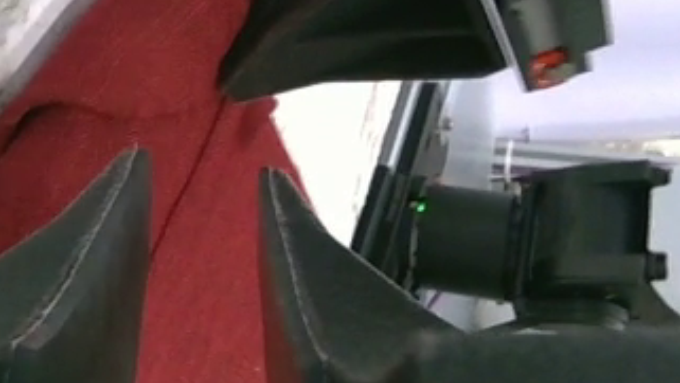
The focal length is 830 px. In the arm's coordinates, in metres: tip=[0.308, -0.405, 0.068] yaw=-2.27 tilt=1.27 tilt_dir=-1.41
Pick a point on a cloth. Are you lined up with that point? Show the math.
Cloth: at (128, 81)
Where the gripper would land, going straight down: (38, 171)
Error right in the picture ≈ 0.026 m
Error up in the picture ≈ 0.016 m
Picture right, in the arm's axes = (cos(yaw), sin(yaw)) = (cos(-2.27), sin(-2.27)) = (-0.644, -0.765)
Picture up, in the arm's axes = (-sin(yaw), cos(yaw)) = (0.765, -0.644)
Move = error right × picture right + error up × picture up = 0.026 × (-0.644, -0.765) + 0.016 × (0.765, -0.644) = (-0.005, -0.030) m
Goal = tip + move = (0.308, -0.405) + (-0.005, -0.030) = (0.303, -0.435) m
Distance to move = √((-0.005)² + (-0.030)²) = 0.030 m
Lined up (within 0.02 m)? 0.030 ≥ 0.02, so no
